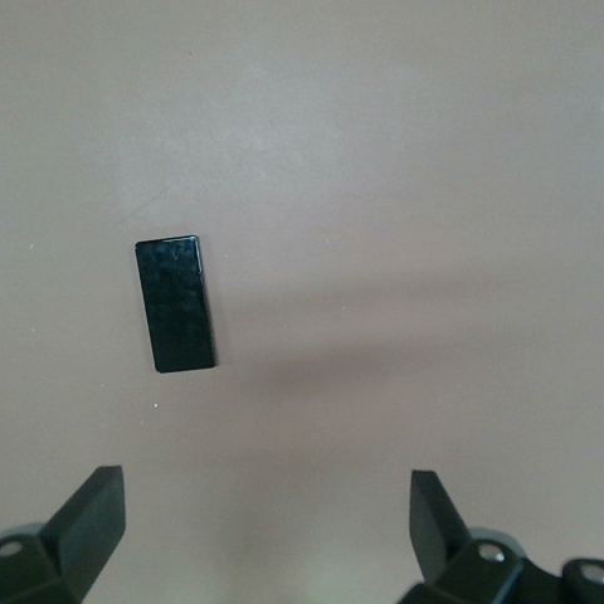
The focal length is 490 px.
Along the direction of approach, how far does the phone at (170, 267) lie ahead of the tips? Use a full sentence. Along the tool axis, the phone at (170, 267) sits beyond the tool tip by 41.0 cm.
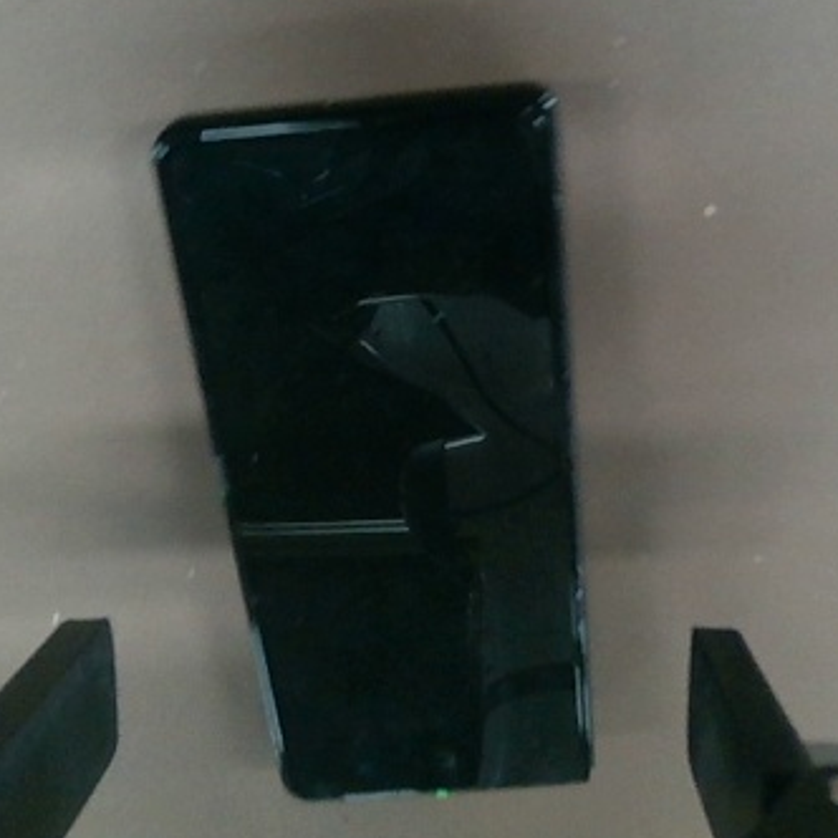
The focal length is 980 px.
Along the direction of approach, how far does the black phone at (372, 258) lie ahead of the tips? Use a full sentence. Along the tool axis, the black phone at (372, 258) sits beyond the tool tip by 2.1 cm.
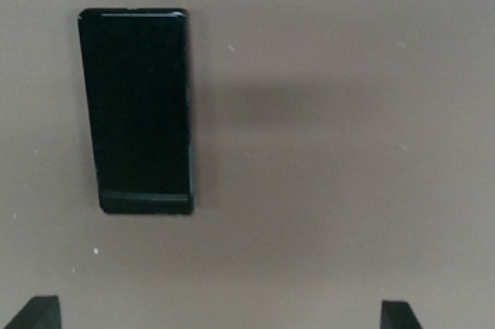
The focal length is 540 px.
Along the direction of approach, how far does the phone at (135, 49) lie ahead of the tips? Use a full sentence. Along the tool axis, the phone at (135, 49) sits beyond the tool tip by 21.2 cm.
